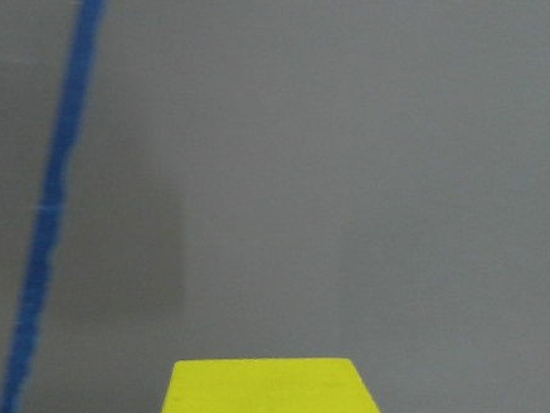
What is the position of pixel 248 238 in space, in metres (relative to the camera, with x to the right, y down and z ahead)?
(-0.011, 0.013, 0.241)

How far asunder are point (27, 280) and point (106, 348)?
4.2cm

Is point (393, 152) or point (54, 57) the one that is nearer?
point (54, 57)

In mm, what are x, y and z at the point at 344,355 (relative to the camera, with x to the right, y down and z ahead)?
(29, 63, 255)

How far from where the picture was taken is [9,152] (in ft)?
0.711

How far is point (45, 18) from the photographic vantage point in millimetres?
214

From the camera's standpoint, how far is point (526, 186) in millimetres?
264

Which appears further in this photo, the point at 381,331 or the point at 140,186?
the point at 381,331

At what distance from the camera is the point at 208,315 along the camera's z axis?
0.241 metres

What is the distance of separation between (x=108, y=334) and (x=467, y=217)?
0.521 feet

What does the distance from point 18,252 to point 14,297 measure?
0.018m

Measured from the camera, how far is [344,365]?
0.161m

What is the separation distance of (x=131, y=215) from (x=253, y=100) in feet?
0.222

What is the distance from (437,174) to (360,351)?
0.271ft

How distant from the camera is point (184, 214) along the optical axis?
234mm

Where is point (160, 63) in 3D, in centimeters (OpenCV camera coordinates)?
(-4.5, -5.6, 22.5)

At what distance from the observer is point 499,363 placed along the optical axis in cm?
27.1

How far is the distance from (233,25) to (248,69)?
18mm

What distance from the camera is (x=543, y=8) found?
257 millimetres

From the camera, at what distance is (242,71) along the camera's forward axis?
0.763 ft
